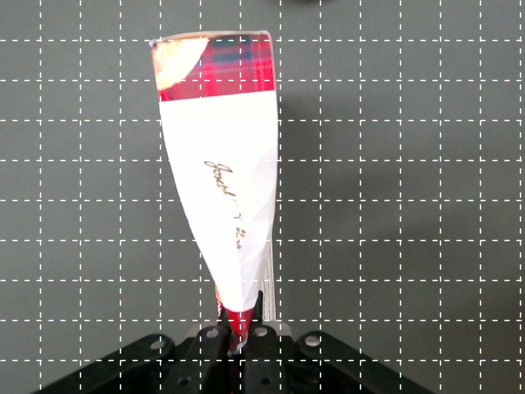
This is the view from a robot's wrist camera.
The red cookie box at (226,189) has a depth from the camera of 104 millimeters.
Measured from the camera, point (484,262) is 272 millimeters away.
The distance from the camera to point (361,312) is 285 millimeters.
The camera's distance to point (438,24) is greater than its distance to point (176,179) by 123 millimeters.
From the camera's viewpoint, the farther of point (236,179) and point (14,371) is point (14,371).
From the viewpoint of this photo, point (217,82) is 97 millimeters away.
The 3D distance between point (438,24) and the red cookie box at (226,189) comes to 227 millimeters.
